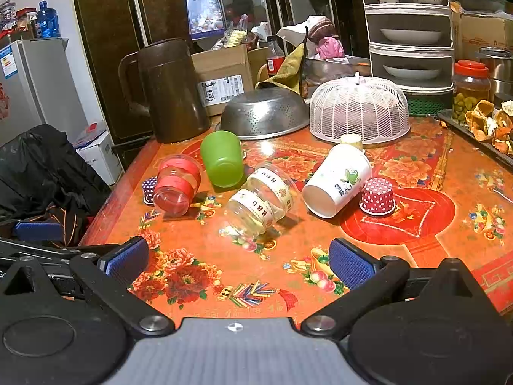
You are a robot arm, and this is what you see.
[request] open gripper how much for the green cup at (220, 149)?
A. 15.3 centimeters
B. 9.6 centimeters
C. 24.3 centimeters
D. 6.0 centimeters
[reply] D
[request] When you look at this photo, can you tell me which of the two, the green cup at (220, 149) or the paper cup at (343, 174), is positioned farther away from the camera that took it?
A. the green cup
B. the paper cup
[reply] A
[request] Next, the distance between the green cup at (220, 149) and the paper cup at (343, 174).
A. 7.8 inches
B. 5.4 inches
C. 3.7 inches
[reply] A
